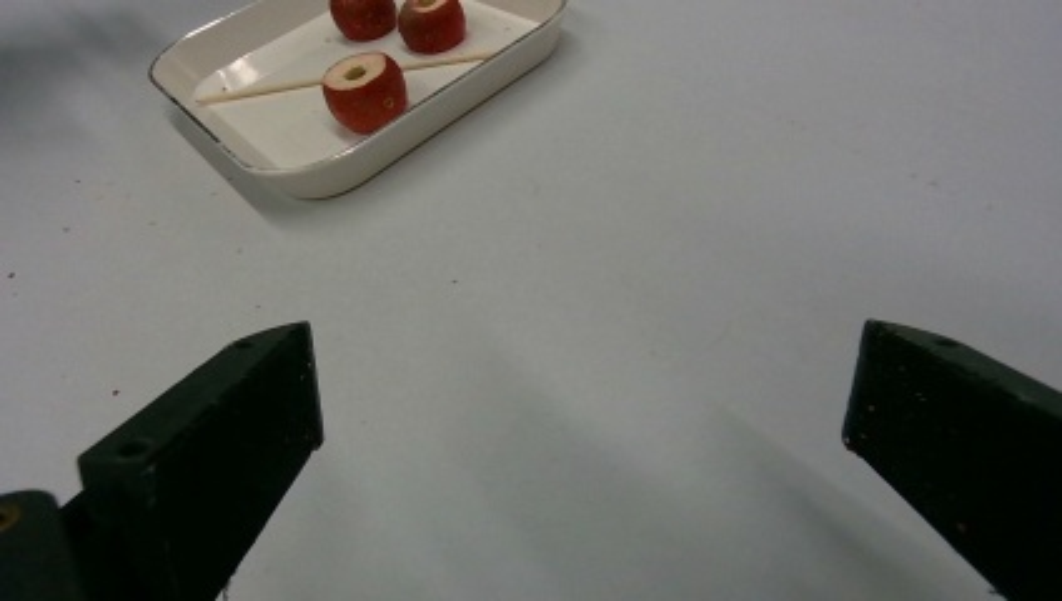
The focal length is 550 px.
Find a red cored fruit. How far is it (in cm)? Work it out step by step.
Pixel: (364, 83)
Opposite edges: (329, 109), (401, 73)
Size in pixels = sqrt((401 - 329)^2 + (109 - 73)^2) = 80 px
Physical size: about 3.0 cm
Distance from the camera = focal length * physical size / size in pixels = 550 * 3.0 / 80 = 20.6 cm
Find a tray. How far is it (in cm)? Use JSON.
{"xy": [274, 43], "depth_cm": 27.4}
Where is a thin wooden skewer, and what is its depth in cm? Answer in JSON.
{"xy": [259, 91], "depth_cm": 24.5}
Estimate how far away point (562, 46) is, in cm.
23.3
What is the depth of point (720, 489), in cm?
11.5
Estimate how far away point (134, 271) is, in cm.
18.7
